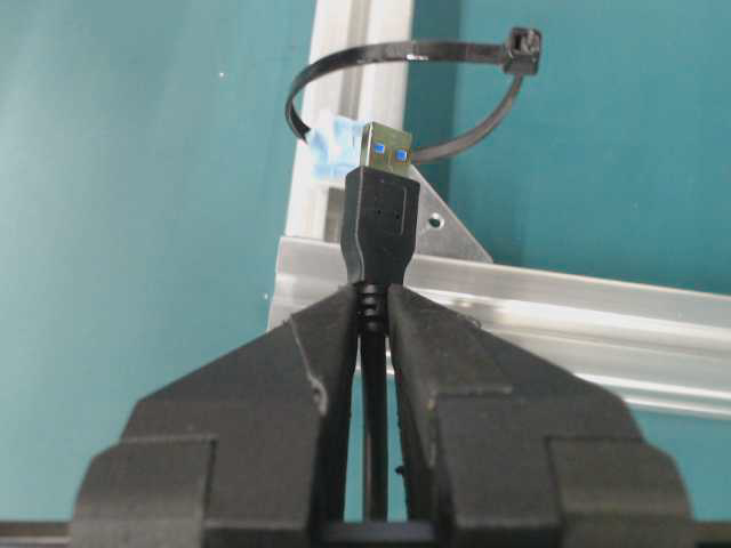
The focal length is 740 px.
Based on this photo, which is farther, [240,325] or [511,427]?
[240,325]

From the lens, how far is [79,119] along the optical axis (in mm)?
238

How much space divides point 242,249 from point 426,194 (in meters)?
0.06

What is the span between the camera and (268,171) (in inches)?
9.30

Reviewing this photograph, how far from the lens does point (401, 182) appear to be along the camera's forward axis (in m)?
0.17

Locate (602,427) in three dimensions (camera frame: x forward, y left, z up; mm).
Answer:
(76, -25, -15)

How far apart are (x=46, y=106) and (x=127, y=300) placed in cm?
7.3

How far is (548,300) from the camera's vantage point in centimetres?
20.4

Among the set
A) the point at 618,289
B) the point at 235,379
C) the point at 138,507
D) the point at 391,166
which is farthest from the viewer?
the point at 618,289

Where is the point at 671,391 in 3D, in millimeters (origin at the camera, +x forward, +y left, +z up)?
(204, -85, -29)

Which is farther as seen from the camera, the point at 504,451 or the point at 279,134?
the point at 279,134

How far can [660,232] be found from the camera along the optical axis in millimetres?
238

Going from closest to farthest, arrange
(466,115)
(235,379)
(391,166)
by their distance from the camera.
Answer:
1. (235,379)
2. (391,166)
3. (466,115)

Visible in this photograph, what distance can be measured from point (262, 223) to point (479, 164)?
0.240ft

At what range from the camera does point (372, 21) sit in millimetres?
230

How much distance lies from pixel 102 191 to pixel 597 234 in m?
0.16

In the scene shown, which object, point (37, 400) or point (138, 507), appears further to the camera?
point (37, 400)

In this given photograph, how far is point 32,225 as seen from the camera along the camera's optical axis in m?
0.22

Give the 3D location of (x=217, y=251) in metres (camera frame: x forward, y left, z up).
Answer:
(0.226, 0.044, 0.010)

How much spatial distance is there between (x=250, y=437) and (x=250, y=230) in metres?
0.16

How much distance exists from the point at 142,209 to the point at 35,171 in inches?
1.41

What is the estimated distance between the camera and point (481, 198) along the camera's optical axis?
238 mm

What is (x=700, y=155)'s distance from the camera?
249 mm
